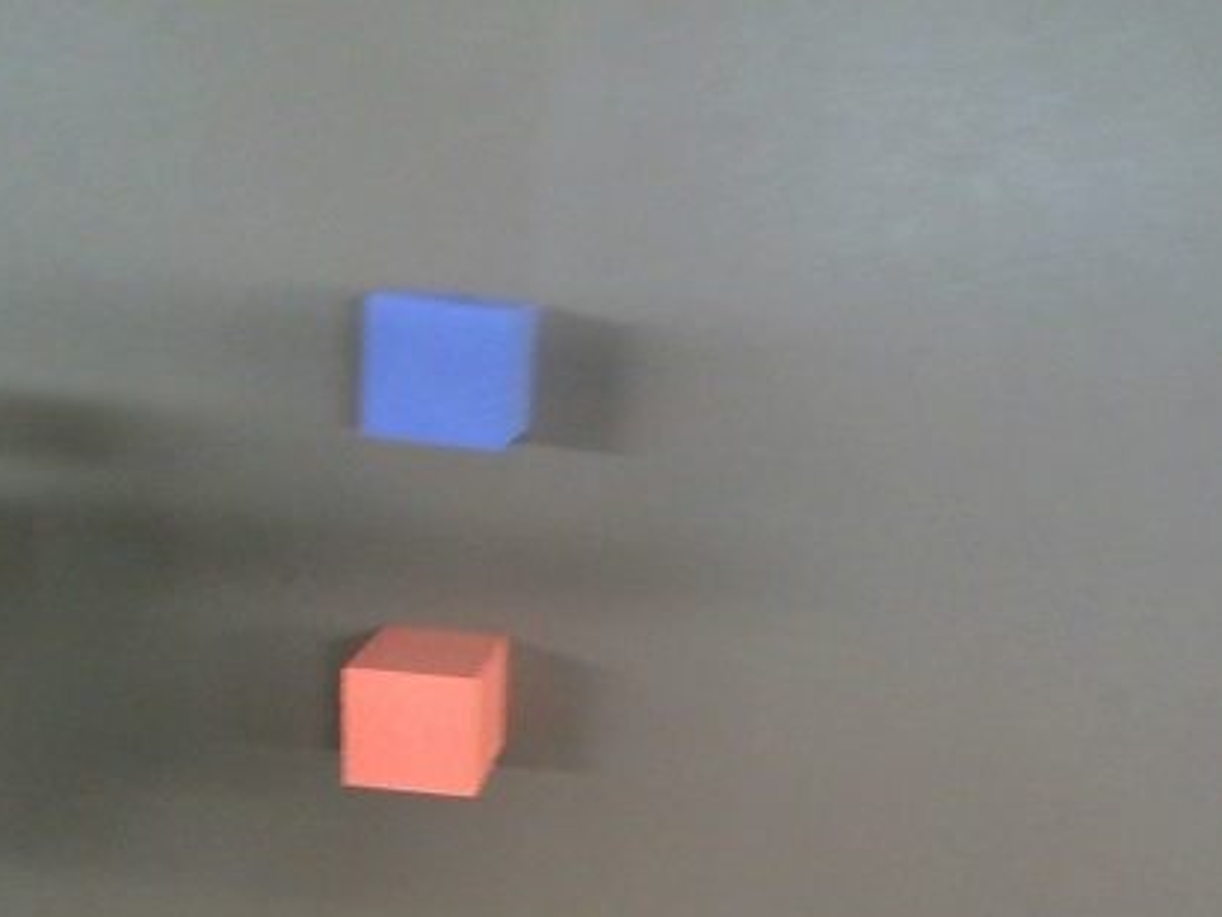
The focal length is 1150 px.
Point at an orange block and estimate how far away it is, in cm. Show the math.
Location: (424, 690)
Opposite edges: (415, 789), (430, 630)
Apparent span = √((430 - 415)² + (789 - 630)²) = 160 px
Physical span ≈ 7.8 cm
Depth = focal length × physical span / apparent span = 1150 × 7.8 / 160 = 56.1 cm
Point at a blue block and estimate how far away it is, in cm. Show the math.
Location: (451, 365)
Opposite edges: (441, 446), (453, 296)
Apparent span = √((453 - 441)² + (446 - 296)²) = 150 px
Physical span ≈ 6.3 cm
Depth = focal length × physical span / apparent span = 1150 × 6.3 / 150 = 48.3 cm
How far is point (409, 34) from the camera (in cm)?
49.8
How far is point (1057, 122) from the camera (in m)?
0.502
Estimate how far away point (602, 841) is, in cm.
61.1
